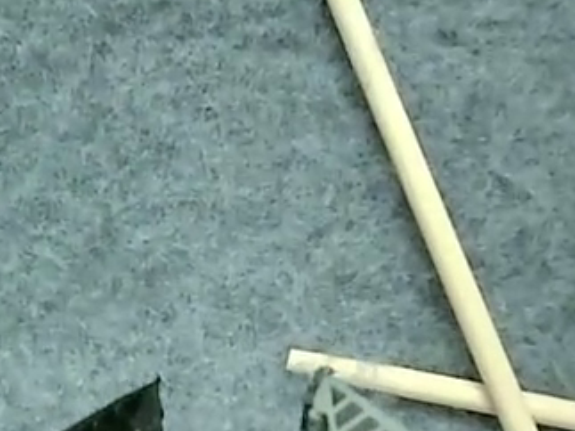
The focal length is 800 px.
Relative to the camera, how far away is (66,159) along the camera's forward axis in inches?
6.40

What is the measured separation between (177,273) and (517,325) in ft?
0.224

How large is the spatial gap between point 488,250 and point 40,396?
0.314 ft

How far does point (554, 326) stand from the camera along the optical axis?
0.166 m

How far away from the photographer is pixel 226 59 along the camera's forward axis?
6.43 inches

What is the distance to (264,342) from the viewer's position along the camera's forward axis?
0.164 m

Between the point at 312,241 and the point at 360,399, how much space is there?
4.6 cm

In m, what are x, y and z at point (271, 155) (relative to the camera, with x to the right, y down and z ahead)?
(-0.003, -0.012, 0.164)

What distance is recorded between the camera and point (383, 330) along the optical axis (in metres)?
0.165

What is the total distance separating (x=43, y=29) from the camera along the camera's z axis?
163 millimetres

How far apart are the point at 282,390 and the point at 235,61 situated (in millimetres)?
67

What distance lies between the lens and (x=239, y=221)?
0.164 meters

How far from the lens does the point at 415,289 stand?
16.5 cm

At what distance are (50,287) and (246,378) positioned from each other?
0.045 m

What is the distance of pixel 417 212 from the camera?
0.533ft

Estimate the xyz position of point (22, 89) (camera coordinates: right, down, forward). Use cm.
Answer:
(-5.4, -2.6, 16.2)

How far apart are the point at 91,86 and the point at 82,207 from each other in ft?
0.080

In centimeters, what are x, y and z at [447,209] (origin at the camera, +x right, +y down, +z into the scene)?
(3.1, -0.1, 16.5)
